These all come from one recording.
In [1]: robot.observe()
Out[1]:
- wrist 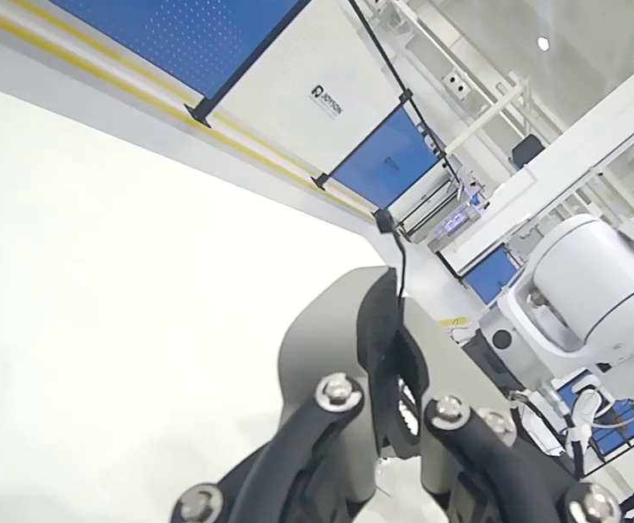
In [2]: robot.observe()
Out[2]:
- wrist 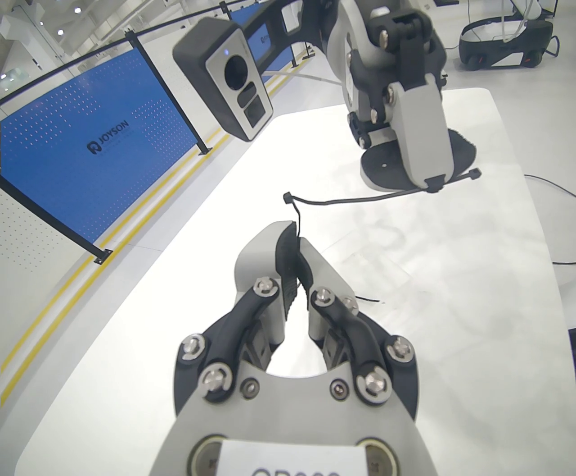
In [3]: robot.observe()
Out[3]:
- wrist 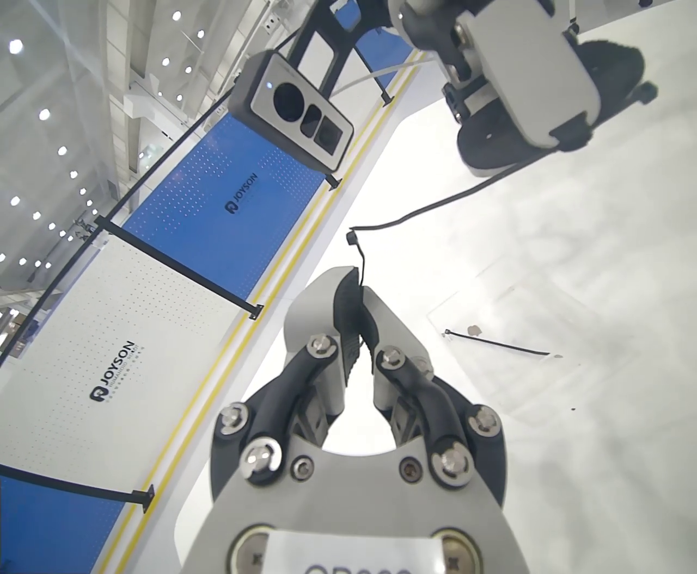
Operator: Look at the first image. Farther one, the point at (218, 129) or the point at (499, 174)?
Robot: the point at (499, 174)
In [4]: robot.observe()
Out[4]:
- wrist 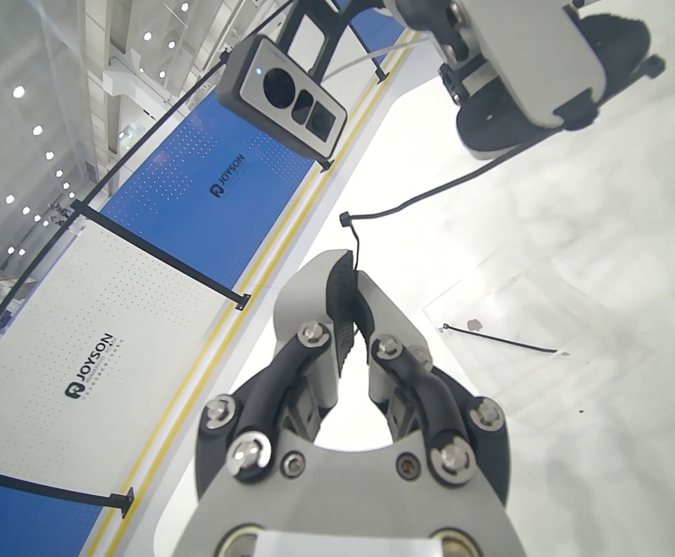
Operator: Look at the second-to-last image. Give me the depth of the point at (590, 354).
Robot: 0.2 m
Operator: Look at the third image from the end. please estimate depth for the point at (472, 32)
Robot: 1.2 m
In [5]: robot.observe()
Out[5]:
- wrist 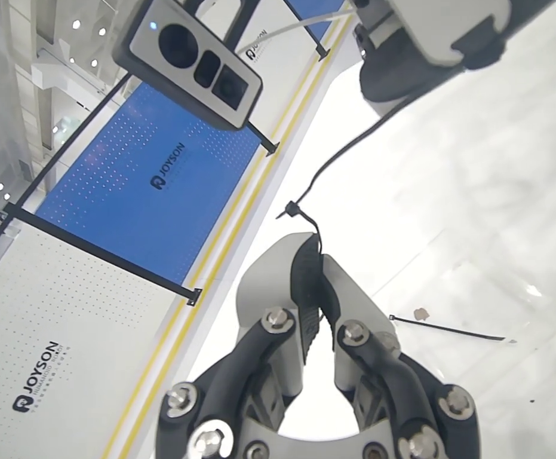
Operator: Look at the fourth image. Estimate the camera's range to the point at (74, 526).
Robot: 1.6 m
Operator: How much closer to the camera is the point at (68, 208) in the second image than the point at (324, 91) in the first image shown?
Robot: 1.5 m
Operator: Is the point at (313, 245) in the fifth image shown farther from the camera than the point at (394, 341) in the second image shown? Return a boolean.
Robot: true
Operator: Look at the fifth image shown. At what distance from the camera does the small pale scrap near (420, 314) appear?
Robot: 0.2 m
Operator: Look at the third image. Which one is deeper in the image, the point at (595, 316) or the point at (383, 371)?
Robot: the point at (595, 316)
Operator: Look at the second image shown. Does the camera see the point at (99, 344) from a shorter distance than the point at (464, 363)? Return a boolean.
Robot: false
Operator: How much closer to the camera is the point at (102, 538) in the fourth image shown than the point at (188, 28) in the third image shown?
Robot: 2.0 m
